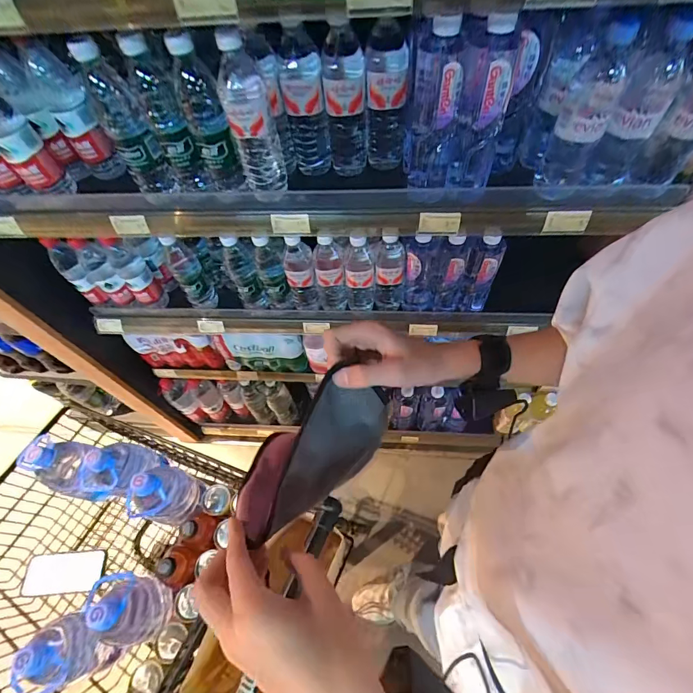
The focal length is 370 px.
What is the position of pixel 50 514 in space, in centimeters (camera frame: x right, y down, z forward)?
(-66.2, 37.6, 83.8)

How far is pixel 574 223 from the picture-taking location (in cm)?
59.3

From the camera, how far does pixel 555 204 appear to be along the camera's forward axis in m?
0.573

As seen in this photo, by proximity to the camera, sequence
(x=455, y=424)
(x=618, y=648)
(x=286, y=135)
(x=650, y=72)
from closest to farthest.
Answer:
(x=618, y=648) → (x=650, y=72) → (x=286, y=135) → (x=455, y=424)

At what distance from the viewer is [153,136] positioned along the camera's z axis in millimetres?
563

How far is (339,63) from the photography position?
55.7cm

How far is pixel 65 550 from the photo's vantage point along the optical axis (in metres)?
0.807

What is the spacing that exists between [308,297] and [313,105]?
38.6cm

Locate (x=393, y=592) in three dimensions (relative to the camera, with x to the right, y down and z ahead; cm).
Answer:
(15.0, 77.8, 118.7)

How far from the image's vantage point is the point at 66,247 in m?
0.797

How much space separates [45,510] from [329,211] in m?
0.890

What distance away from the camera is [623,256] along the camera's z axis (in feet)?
1.004

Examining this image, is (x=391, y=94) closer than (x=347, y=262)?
Yes

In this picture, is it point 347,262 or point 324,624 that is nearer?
point 324,624

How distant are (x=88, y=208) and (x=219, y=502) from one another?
588mm

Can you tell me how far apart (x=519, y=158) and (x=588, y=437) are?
54.0cm

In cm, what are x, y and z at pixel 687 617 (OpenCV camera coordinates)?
(15.5, 12.3, 17.1)

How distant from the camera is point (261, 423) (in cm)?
143.8

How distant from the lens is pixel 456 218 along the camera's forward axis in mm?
605

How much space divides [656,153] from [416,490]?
1.274m

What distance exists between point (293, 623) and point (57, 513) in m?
0.891

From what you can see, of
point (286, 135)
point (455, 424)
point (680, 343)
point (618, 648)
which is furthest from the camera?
point (455, 424)

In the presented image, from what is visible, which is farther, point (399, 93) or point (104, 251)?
point (104, 251)
